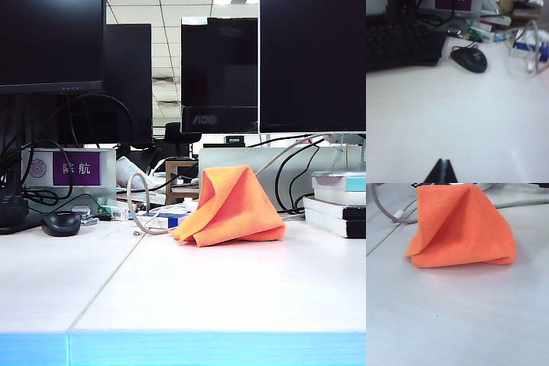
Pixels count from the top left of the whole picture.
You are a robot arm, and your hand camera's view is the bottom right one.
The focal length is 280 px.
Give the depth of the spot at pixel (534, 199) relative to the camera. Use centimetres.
51.6 cm
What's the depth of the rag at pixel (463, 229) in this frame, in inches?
14.5 in
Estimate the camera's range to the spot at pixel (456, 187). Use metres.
0.344 m
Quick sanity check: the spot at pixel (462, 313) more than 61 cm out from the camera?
No
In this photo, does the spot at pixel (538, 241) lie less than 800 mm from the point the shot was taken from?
Yes
